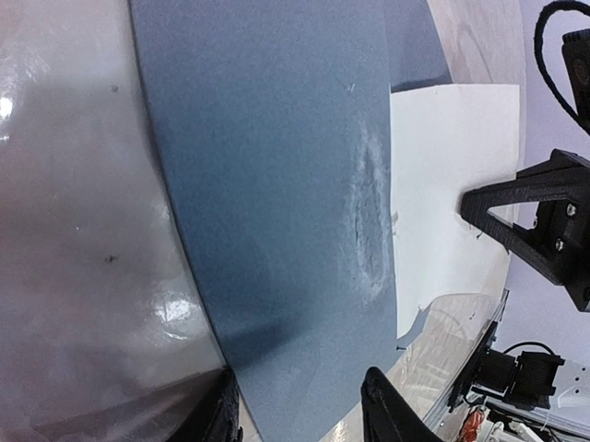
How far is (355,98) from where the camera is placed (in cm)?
10.7

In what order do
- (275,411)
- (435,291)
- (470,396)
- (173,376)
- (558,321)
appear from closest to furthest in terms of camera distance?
(173,376) < (275,411) < (435,291) < (470,396) < (558,321)

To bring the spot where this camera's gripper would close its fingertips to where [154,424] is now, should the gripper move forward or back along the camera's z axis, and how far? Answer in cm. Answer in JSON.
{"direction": "back", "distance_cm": 1.7}

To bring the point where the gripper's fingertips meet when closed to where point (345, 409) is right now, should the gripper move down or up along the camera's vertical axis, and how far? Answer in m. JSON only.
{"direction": "down", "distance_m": 0.049}

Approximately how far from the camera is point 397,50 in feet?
0.402

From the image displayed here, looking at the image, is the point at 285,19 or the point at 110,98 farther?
the point at 285,19

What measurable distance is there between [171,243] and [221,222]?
0.014m

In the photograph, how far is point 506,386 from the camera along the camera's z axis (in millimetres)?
380

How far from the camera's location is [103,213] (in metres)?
0.061

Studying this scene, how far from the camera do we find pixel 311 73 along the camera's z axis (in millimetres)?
92

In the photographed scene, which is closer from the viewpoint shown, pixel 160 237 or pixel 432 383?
pixel 160 237

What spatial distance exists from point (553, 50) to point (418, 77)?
0.549 meters

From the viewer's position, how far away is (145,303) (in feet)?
0.234

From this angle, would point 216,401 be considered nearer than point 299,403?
Yes

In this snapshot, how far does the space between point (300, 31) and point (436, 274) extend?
0.539 feet

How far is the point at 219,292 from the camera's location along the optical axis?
0.280 feet

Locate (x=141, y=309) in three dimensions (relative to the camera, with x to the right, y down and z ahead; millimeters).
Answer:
(-37, 21, 71)

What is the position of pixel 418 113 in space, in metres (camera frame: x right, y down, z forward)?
(0.055, -0.049, 0.136)

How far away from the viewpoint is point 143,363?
0.239 ft

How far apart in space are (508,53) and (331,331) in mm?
383

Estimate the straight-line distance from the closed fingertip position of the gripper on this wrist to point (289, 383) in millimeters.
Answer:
23

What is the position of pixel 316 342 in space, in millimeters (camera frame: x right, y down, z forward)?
(8, 46, 120)

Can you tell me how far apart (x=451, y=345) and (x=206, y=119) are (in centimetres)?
31.9

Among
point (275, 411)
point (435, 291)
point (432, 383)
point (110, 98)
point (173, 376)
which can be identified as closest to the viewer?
point (110, 98)

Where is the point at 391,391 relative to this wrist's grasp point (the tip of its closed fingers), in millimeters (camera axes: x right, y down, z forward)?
(24, -6, -18)

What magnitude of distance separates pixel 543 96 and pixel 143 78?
0.654 metres

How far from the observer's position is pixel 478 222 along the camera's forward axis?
16.0 cm
